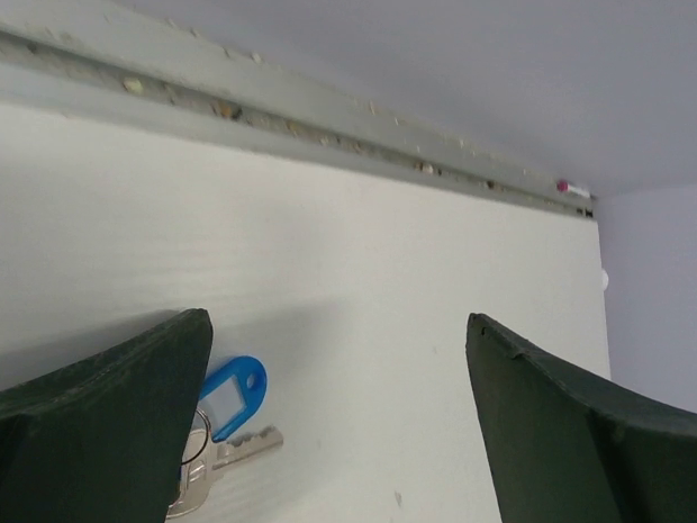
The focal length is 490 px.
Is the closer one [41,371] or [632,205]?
[41,371]

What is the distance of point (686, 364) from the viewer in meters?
0.619

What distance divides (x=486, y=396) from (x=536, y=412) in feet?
0.117

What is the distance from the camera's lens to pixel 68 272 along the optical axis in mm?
120

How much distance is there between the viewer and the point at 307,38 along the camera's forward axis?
18.3 centimetres

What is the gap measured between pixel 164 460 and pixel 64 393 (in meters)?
0.040

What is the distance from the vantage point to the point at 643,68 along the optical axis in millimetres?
233

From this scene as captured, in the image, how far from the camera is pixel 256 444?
16.2 cm

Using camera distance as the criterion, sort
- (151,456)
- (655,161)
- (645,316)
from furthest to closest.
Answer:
(645,316) > (655,161) > (151,456)

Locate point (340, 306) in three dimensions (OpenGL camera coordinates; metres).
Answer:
(-0.003, -0.018, -0.200)

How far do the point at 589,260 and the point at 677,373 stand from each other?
9.29 inches

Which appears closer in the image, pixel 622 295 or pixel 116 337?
pixel 116 337

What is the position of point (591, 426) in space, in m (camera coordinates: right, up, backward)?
(0.035, -0.024, -0.069)

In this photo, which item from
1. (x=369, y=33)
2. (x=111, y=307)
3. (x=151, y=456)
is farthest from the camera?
(x=369, y=33)

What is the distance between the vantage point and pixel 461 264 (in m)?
0.288

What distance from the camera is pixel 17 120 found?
114 millimetres

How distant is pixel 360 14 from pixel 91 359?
0.141 m

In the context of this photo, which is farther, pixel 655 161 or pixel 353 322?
pixel 655 161

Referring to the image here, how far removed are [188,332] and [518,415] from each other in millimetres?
84

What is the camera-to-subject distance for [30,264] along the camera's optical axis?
0.374 ft

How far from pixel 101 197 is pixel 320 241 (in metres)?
0.085

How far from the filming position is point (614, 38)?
0.201 m

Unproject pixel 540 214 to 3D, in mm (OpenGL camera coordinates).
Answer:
(164, 40, -413)
